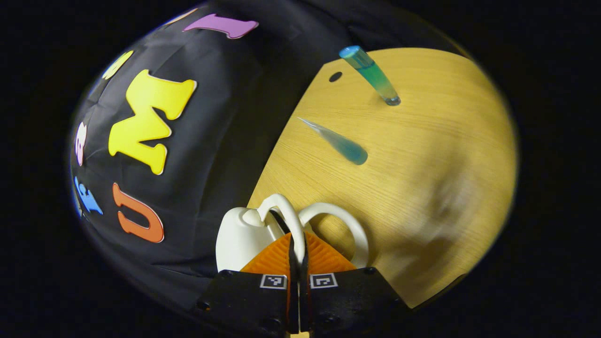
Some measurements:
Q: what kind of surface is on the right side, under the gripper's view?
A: a light wooden tabletop
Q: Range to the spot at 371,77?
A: ~15.9 cm
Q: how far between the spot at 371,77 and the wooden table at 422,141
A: ~12.7 cm
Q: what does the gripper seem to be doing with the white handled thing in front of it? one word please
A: grasping
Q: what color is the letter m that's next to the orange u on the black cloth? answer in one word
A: yellow
